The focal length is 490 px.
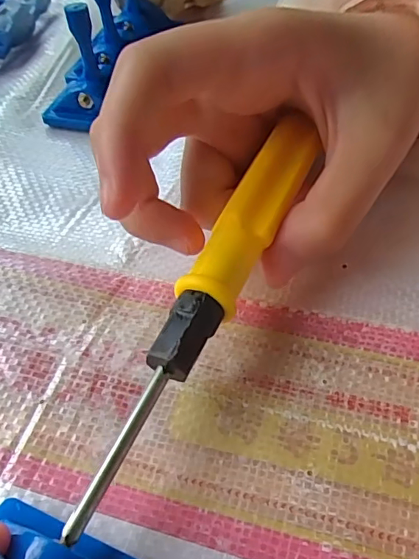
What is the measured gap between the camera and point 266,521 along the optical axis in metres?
0.111

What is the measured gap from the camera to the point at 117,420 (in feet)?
0.423

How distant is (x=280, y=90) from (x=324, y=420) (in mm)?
92

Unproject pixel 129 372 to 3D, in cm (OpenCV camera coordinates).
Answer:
(-2.3, 2.7, 13.7)

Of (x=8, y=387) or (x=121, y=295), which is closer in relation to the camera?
(x=8, y=387)

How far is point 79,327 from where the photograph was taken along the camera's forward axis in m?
0.150

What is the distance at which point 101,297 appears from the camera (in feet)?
0.516

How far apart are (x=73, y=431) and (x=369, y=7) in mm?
170

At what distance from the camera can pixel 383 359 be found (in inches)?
5.54

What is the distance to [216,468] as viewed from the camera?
12.0cm

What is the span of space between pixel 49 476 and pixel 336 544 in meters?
0.072

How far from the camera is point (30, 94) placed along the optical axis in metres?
0.249

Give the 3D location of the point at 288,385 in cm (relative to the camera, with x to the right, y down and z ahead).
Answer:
(2.2, 3.0, 13.6)

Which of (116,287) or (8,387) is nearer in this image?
(8,387)

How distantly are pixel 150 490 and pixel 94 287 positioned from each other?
2.74 inches

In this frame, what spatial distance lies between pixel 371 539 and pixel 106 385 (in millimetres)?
77

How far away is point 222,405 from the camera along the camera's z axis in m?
0.130

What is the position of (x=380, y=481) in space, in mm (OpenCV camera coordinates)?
(41, 49, 116)

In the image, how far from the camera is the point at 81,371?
0.138 metres

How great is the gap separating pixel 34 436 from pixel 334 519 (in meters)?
0.079

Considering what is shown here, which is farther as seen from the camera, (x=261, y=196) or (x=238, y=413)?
(x=261, y=196)
